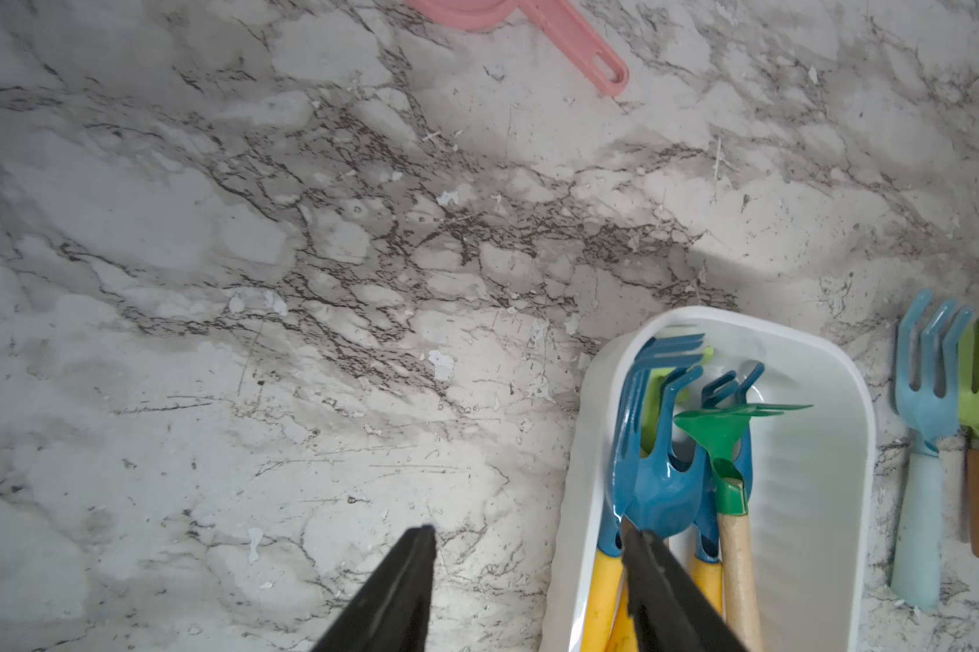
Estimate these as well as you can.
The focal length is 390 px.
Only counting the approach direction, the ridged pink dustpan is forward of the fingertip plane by 0.217 metres.
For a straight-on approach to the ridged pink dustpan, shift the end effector 0.035 metres to the left and 0.144 metres up.
